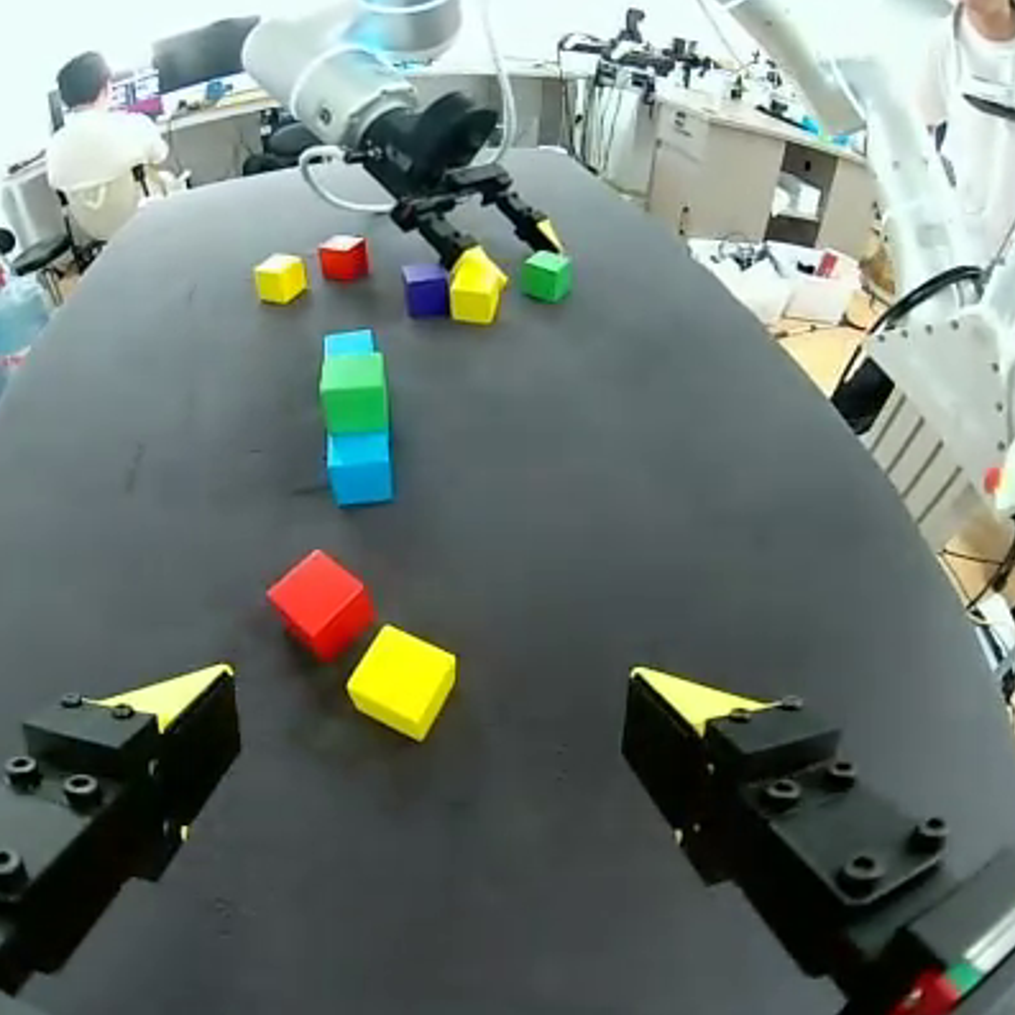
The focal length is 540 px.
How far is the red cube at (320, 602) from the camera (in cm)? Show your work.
Actual span ≈ 4.2 cm
Edges: (288, 570), (357, 638)
Apparent span = √((357 - 288)² + (638 - 570)²) = 97 px
Depth = focal length × actual span / apparent span = 540 × 4.2 / 97 = 23.4 cm
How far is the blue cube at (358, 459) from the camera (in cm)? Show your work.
Actual span ≈ 3.4 cm
Edges: (357, 436), (362, 502)
Apparent span = √((362 - 357)² + (502 - 436)²) = 66 px
Depth = focal length × actual span / apparent span = 540 × 3.4 / 66 = 27.8 cm
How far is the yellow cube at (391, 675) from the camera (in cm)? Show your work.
Actual span ≈ 3.4 cm
Edges: (362, 660), (442, 702)
Apparent span = √((442 - 362)² + (702 - 660)²) = 90 px
Depth = focal length × actual span / apparent span = 540 × 3.4 / 90 = 20.4 cm
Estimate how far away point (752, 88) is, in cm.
196.5
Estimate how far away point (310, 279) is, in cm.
45.3
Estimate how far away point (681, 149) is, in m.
1.625
